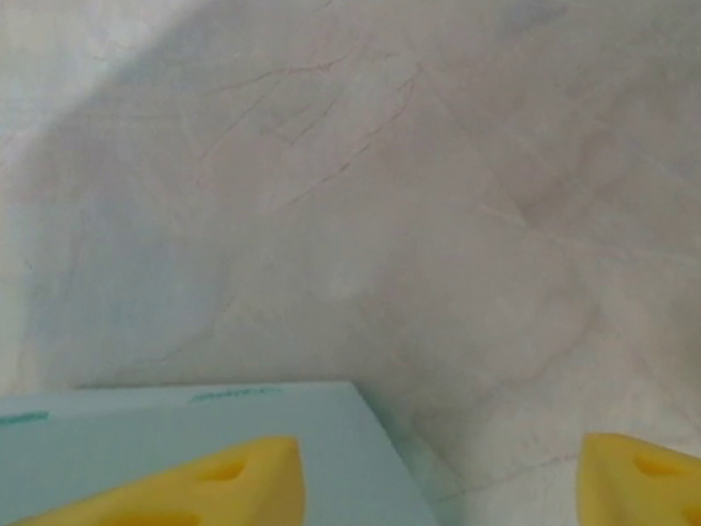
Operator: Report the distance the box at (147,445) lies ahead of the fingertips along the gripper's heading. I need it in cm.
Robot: 2.0 centimetres.
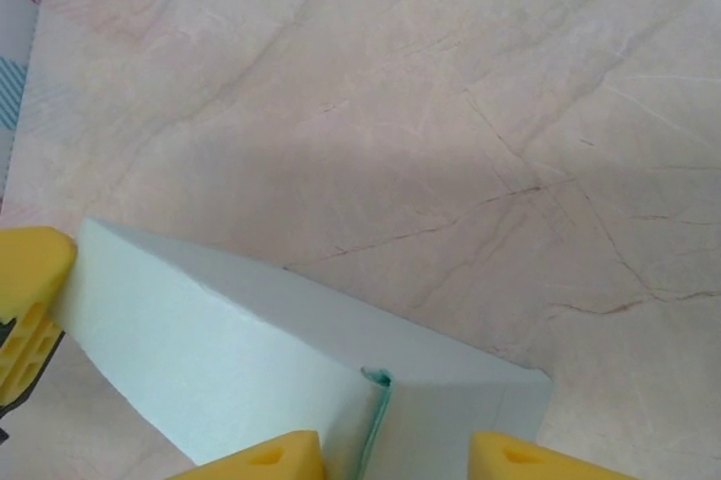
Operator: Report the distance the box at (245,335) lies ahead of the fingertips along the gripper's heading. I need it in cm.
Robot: 3.0 centimetres.
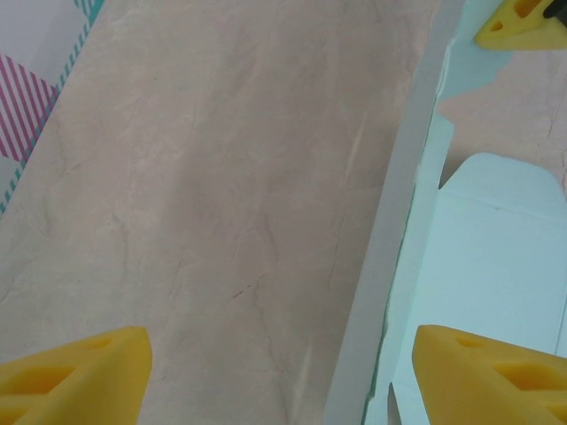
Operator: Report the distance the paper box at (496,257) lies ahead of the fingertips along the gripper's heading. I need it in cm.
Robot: 14.5 centimetres.
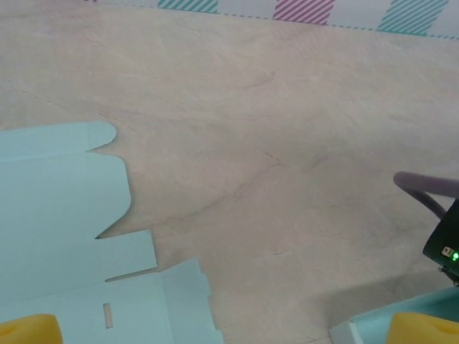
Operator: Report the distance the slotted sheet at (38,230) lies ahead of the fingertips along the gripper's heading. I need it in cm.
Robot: 18.9 centimetres.
